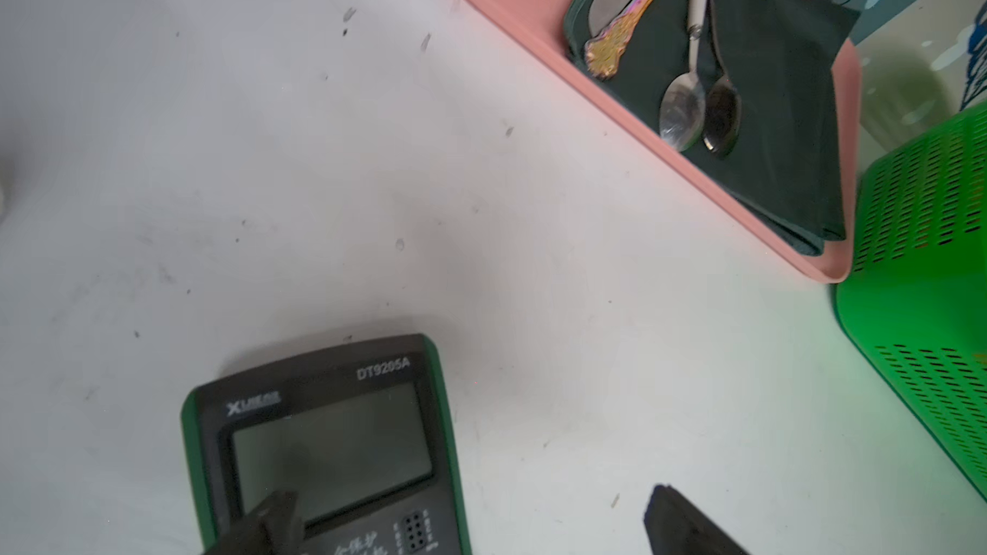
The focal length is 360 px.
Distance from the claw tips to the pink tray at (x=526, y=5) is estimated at 25.9 centimeters.
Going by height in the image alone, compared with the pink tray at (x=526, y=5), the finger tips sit lower.
